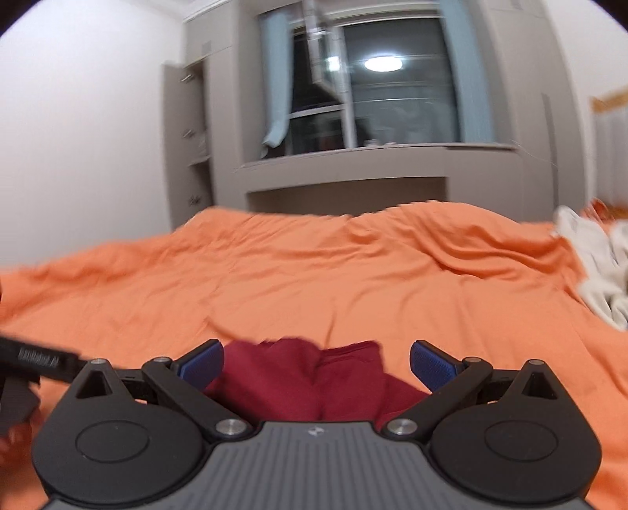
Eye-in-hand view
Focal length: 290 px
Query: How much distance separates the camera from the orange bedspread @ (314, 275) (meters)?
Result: 0.75 metres
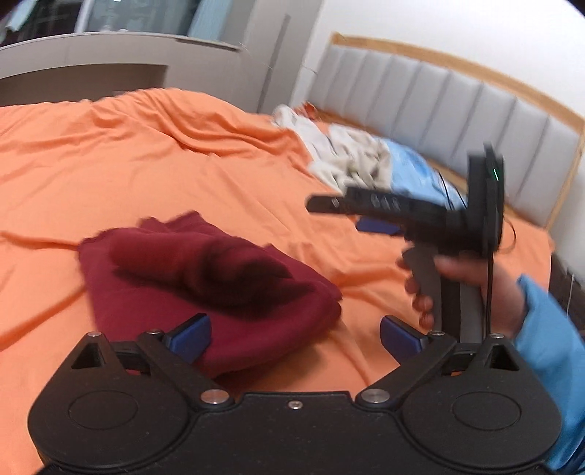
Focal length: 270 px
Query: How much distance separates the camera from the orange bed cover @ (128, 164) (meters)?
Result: 0.51 metres
